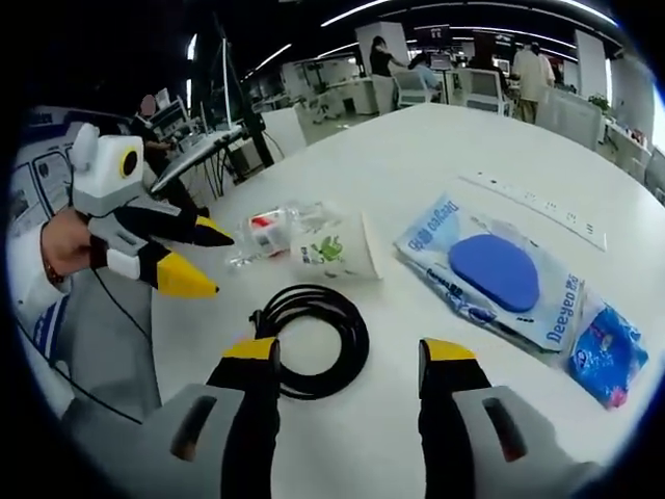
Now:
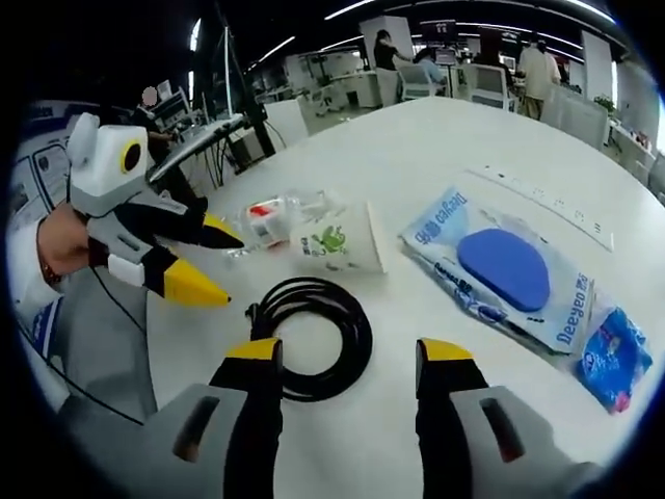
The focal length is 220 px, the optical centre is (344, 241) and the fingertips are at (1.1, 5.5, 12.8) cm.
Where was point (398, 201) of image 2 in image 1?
[393, 209]
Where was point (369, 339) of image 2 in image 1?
[365, 341]
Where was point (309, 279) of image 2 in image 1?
[309, 286]
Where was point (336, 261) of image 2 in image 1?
[333, 269]
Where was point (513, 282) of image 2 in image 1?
[503, 285]
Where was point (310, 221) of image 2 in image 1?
[309, 232]
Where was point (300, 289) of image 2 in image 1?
[301, 295]
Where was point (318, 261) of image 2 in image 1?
[317, 269]
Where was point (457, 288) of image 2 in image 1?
[448, 292]
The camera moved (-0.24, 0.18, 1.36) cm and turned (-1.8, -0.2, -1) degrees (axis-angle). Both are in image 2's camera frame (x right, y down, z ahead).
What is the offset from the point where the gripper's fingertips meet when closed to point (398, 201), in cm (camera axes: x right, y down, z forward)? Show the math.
Same point in image 1: (393, 209)
Lens distortion: small
Corrected for the turn = (393, 209) rotated by (1.8, 0.2, 1) degrees = (395, 203)
Parallax in x = 395 - 398 = -3 px, too small to triangulate
Depth by eye ≈ 28.7 cm
Right of the camera ≈ 7.3 cm
Down from the camera ≈ -5.5 cm
From the fingertips = (right, down, depth) - fingertips = (7.3, -5.5, 28.7) - (1.1, 5.5, 12.8) = (6.2, -11.0, 15.9) cm
If I closed now, would that point be between the fingertips? no
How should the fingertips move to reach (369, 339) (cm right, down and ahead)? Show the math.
Same point in image 1: (365, 341)
Lens distortion: small
Corrected for the turn = (365, 341) rotated by (1.8, 0.2, 1) degrees = (364, 333)
Parallax in y = 333 - 339 = -6 px, too small to triangulate
Depth by eye ≈ 16.1 cm
Right of the camera ≈ 1.9 cm
Down from the camera ≈ 7.7 cm
From the fingertips = (right, down, depth) - fingertips = (1.9, 7.7, 16.1) - (1.1, 5.5, 12.8) = (0.8, 2.2, 3.3) cm
If I closed now, would that point be between the fingertips? no
